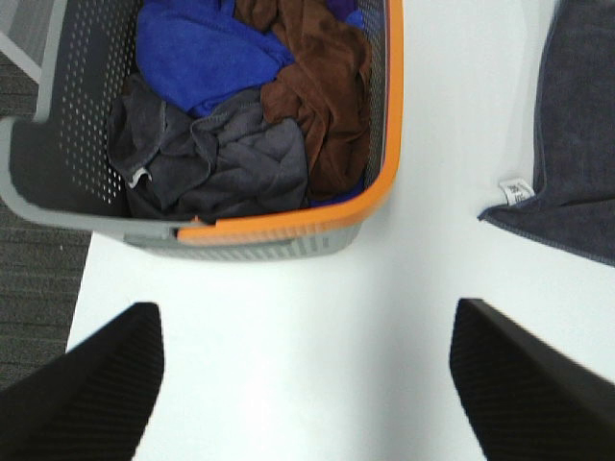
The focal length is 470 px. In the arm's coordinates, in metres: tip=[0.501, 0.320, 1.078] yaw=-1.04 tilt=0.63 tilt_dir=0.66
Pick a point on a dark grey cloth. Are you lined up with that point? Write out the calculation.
Dark grey cloth: at (212, 158)
Where the gripper would land, going straight down: (327, 334)
Offset right in the picture ≈ -0.105 m
Offset up in the picture ≈ 0.155 m
Picture right, in the arm's axes = (cos(yaw), sin(yaw)) = (cos(-1.04), sin(-1.04)) = (0.506, -0.862)
Picture up, in the arm's axes = (-sin(yaw), cos(yaw)) = (0.862, 0.506)
Move = offset right × picture right + offset up × picture up = -0.105 × (0.506, -0.862) + 0.155 × (0.862, 0.506) = (0.080, 0.169) m
Goal = tip + move = (0.501, 0.320) + (0.080, 0.169) = (0.581, 0.489) m
Distance to move = √(0.080² + 0.169²) = 0.187 m
Lined up (within 0.02 m)? 0.187 ≥ 0.02, so no
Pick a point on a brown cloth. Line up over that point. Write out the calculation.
Brown cloth: at (322, 96)
Where the gripper would land, going straight down: (327, 334)
Offset right in the picture ≈ -0.003 m
Offset up in the picture ≈ 0.212 m
Picture right, in the arm's axes = (cos(yaw), sin(yaw)) = (cos(-1.04), sin(-1.04)) = (0.506, -0.862)
Picture up, in the arm's axes = (-sin(yaw), cos(yaw)) = (0.862, 0.506)
Move = offset right × picture right + offset up × picture up = -0.003 × (0.506, -0.862) + 0.212 × (0.862, 0.506) = (0.181, 0.110) m
Goal = tip + move = (0.501, 0.320) + (0.181, 0.110) = (0.682, 0.430) m
Distance to move = √(0.181² + 0.110²) = 0.212 m
Lined up before the move (within 0.02 m)? 0.212 ≥ 0.02, so no
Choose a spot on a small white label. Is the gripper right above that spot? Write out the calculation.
Small white label: at (516, 190)
Where the gripper would land, going straight down: (327, 334)
Offset right in the picture ≈ 0.186 m
Offset up in the picture ≈ 0.141 m
Picture right, in the arm's axes = (cos(yaw), sin(yaw)) = (cos(-1.04), sin(-1.04)) = (0.506, -0.862)
Picture up, in the arm's axes = (-sin(yaw), cos(yaw)) = (0.862, 0.506)
Move = offset right × picture right + offset up × picture up = 0.186 × (0.506, -0.862) + 0.141 × (0.862, 0.506) = (0.216, -0.089) m
Goal = tip + move = (0.501, 0.320) + (0.216, -0.089) = (0.717, 0.231) m
Distance to move = √(0.216² + (-0.089)²) = 0.234 m
Lined up (within 0.02 m)? 0.234 ≥ 0.02, so no
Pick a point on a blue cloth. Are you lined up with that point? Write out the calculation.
Blue cloth: at (207, 53)
Where the gripper would land, going straight down: (327, 334)
Offset right in the picture ≈ -0.120 m
Offset up in the picture ≈ 0.270 m
Picture right, in the arm's axes = (cos(yaw), sin(yaw)) = (cos(-1.04), sin(-1.04)) = (0.506, -0.862)
Picture up, in the arm's axes = (-sin(yaw), cos(yaw)) = (0.862, 0.506)
Move = offset right × picture right + offset up × picture up = -0.120 × (0.506, -0.862) + 0.270 × (0.862, 0.506) = (0.172, 0.240) m
Goal = tip + move = (0.501, 0.320) + (0.172, 0.240) = (0.673, 0.560) m
Distance to move = √(0.172² + 0.240²) = 0.295 m
Lined up (within 0.02 m)? 0.295 ≥ 0.02, so no
